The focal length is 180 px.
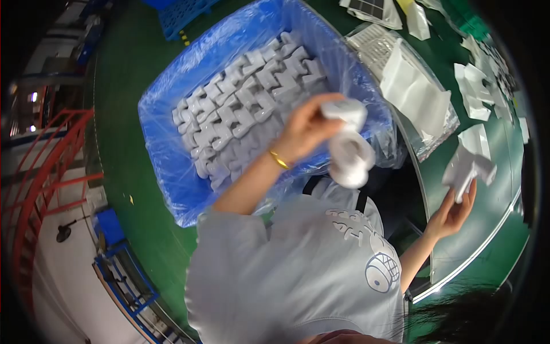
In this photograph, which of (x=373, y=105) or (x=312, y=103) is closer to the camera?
(x=312, y=103)

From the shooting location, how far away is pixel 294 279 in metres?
0.160

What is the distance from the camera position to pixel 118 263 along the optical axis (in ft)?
5.603

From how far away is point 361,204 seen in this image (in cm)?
38.4

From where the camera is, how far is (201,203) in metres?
0.593

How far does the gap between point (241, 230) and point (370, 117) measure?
36.2 cm

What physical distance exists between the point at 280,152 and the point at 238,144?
1.549ft

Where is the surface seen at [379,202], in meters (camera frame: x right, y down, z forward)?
(0.418, 0.076, 0.545)

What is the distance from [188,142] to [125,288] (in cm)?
268.8

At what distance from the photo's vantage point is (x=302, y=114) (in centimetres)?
24.3

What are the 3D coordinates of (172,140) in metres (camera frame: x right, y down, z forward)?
(-0.383, -0.171, 0.636)

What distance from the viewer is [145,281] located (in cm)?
183.8

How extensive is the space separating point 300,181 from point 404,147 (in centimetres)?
30.9

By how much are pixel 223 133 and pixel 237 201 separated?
42.4 centimetres

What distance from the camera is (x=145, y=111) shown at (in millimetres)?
540

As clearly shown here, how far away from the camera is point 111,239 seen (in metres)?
1.965

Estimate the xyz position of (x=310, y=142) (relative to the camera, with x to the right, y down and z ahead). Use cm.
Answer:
(6.5, -5.7, 24.3)

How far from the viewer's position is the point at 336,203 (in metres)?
0.395

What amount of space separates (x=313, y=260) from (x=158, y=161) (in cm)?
58.6
